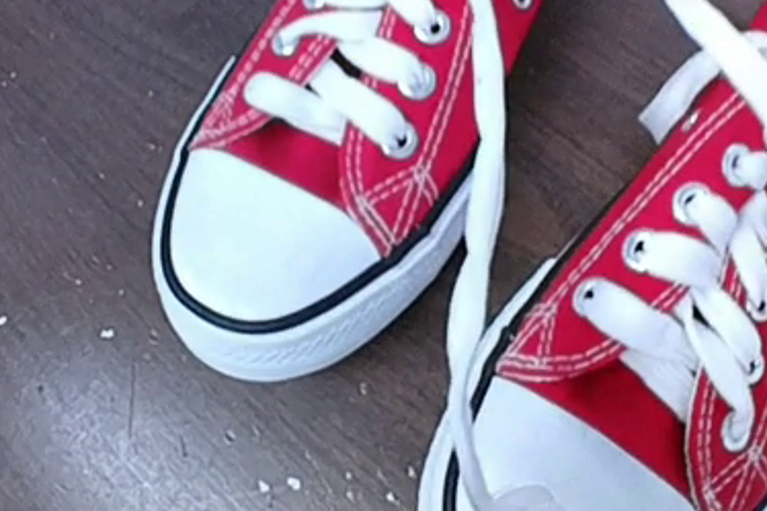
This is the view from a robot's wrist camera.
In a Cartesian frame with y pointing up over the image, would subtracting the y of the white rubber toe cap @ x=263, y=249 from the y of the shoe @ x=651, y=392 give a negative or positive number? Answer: negative
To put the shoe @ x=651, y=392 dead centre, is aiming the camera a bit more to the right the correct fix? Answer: yes
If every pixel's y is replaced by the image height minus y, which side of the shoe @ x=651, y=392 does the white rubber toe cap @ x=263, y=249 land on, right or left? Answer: left
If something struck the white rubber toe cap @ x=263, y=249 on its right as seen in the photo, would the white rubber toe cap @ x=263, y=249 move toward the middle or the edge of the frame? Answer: the edge
